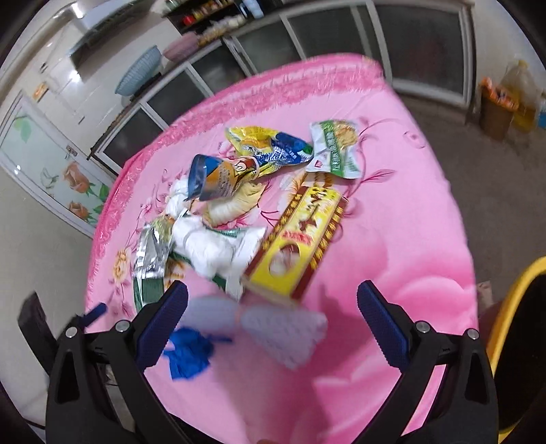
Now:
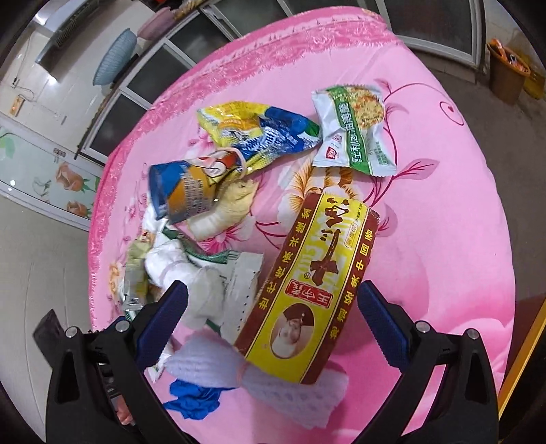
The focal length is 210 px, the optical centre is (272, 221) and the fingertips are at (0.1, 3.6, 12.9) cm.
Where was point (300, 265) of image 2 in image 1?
[292, 223]
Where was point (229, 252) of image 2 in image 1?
[239, 229]
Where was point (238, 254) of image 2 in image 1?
[247, 229]
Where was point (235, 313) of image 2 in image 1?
[239, 269]
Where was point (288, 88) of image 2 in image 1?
[294, 121]
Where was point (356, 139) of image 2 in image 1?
[337, 156]
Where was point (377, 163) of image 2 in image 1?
[349, 171]
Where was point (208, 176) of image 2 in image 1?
[234, 169]
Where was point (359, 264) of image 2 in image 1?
[332, 225]
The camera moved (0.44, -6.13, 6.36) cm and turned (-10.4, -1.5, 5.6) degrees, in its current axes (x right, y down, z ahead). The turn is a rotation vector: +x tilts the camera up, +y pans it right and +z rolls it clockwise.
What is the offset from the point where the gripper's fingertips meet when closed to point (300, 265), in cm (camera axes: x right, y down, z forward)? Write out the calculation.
Match in image 1: (292, 223)
Lens distortion: small
With the camera's turn undone = (292, 223) rotated by (10.4, 1.5, -5.6) degrees = (296, 182)
Parallax in y = 182 - 265 = -83 px
Pixels from centre = 182 - 221 = -39 px
Depth = (focal length × move down - pixels from centre × move ahead) / parallax = (210 × (-6.13) - (-39) × 6.36) / (-83) = (-1287.3 - (-248.04)) / (-83) = -1039.26 / (-83) = 12.5 cm
Right of the camera = (x - centre x) × depth / focal length = (300 - 272) × 12.5 / 210 = 1.7 cm
Down from the camera = (y - centre y) × depth / focal length = (265 - 221) × 12.5 / 210 = 2.6 cm
Offset = (right, down, depth) - fingertips = (1.7, 2.6, 12.5) - (0.1, 3.6, 12.9) = (1.6, -1.0, -0.4) cm
Would the fingertips close on that exact spot? maybe
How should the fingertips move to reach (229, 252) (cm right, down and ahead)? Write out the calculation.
Match in image 1: (239, 229)
Lens distortion: small
With the camera's turn undone = (239, 229) rotated by (10.4, 1.5, -5.6) degrees = (243, 194)
Parallax in y = 194 - 252 = -58 px
Pixels from centre = 194 - 221 = -27 px
Depth = (focal length × move down - pixels from centre × move ahead) / parallax = (210 × (-6.13) - (-27) × 6.36) / (-58) = (-1287.3 - (-171.72)) / (-58) = -1115.58 / (-58) = 19.2 cm
Right of the camera = (x - centre x) × depth / focal length = (229 - 272) × 19.2 / 210 = -3.9 cm
Down from the camera = (y - centre y) × depth / focal length = (252 - 221) × 19.2 / 210 = 2.8 cm
Offset = (right, down, depth) - fingertips = (-3.9, 2.8, 19.2) - (0.1, 3.6, 12.9) = (-4.0, -0.8, 6.3) cm
Would the fingertips close on that exact spot? no
